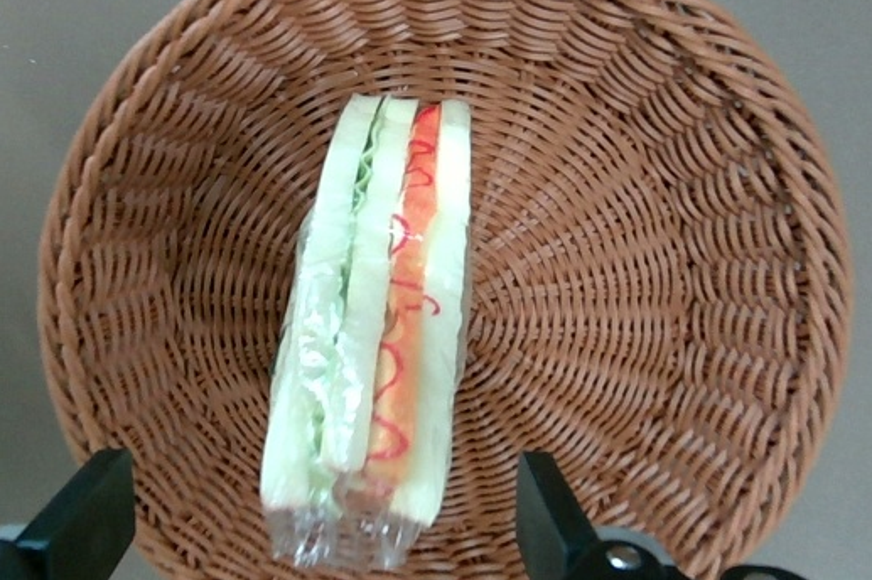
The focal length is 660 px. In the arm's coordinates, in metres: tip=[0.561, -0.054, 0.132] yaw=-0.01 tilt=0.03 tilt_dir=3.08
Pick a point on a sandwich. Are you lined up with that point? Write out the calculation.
Sandwich: at (376, 329)
Where the gripper would land: (332, 453)
Offset right in the picture ≈ 0.011 m
Offset up in the picture ≈ 0.026 m
Picture right, in the arm's axes = (cos(yaw), sin(yaw)) = (cos(-0.01), sin(-0.01)) = (1.000, -0.010)
Picture up, in the arm's axes = (-sin(yaw), cos(yaw)) = (0.010, 1.000)
Move = offset right · picture right + offset up · picture up = 0.011 · (1.000, -0.010) + 0.026 · (0.010, 1.000) = (0.011, 0.026) m
Target = tip + move = (0.561, -0.054) + (0.011, 0.026) = (0.572, -0.028) m
Length of the move = √(0.011² + 0.026²) = 0.028 m
Lined up (within 0.02 m)? 0.028 ≥ 0.02, so no
